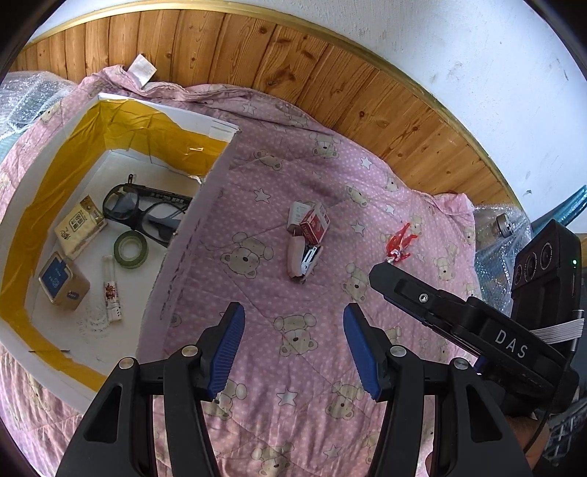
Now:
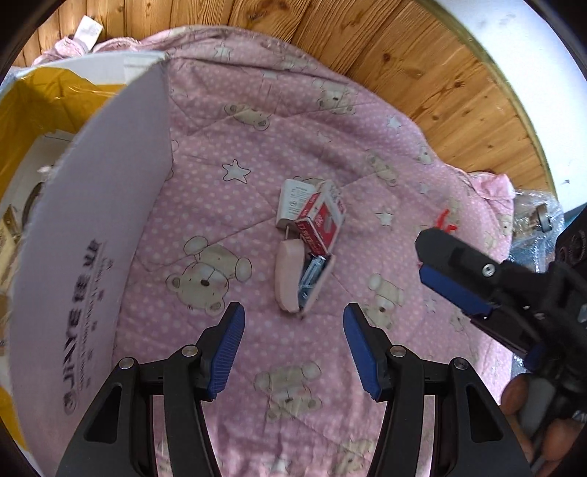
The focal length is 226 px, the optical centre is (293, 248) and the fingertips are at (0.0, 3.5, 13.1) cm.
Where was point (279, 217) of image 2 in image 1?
[290, 223]
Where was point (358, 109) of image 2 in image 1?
[341, 154]
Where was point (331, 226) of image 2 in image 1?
[321, 228]
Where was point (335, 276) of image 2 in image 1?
[324, 261]
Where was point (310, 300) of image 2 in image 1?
[308, 272]
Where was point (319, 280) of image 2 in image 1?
[313, 260]
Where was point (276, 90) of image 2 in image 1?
[286, 142]
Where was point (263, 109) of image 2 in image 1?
[277, 155]
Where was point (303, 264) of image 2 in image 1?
[304, 251]
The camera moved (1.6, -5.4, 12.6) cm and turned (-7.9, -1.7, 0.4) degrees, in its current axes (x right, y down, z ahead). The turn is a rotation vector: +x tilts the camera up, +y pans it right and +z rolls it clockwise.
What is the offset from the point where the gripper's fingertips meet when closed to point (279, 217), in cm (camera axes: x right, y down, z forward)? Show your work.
Match in image 1: (290, 223)
Lens distortion: small
With the camera's turn undone = (290, 223) rotated by (7.9, 1.7, -0.4) degrees = (296, 191)
Parallax in y = 191 - 217 = -26 px
Pixels from centre = 191 - 248 = -57 px
Depth = (focal length · move down - pixels from centre · move ahead) / parallax = (226 · (-5.4) - (-57) · 12.6) / (-26) = (-1220.4 - (-718.2)) / (-26) = -502.2 / (-26) = 19.3 cm
Right of the camera = (x - centre x) · depth / focal length = (279 - 293) · 19.3 / 226 = -1.2 cm
Down from the camera = (y - centre y) · depth / focal length = (217 - 248) · 19.3 / 226 = -2.6 cm
Offset = (right, down, depth) - fingertips = (-1.2, -2.6, 19.3) - (0.0, 3.5, 13.1) = (-1.2, -6.1, 6.2) cm
Would the fingertips close on that exact spot? no
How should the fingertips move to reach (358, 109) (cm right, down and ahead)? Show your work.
Match in image 1: (341, 154)
Lens distortion: too large to triangulate
Depth by eye ≈ 24.9 cm
Right of the camera ≈ 8.7 cm
Down from the camera ≈ -18.5 cm
Offset = (right, down, depth) - fingertips = (8.7, -18.5, 24.9) - (0.0, 3.5, 13.1) = (8.7, -22.0, 11.8) cm
Would the fingertips close on that exact spot? no
